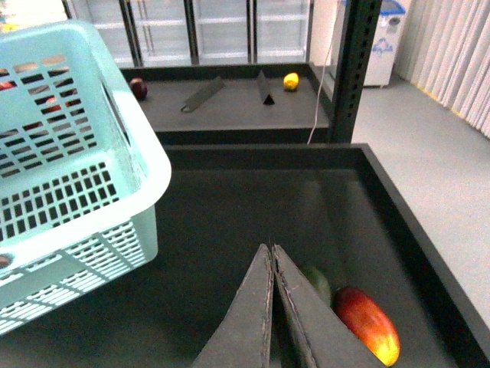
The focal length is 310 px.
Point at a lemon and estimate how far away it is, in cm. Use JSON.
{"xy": [291, 80], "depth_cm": 136.3}
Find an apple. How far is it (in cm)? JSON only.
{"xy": [367, 326], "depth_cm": 43.8}
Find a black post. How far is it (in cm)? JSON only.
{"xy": [354, 69], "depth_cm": 72.8}
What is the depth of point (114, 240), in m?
0.28
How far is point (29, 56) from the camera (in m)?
0.35
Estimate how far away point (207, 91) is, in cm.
135.8
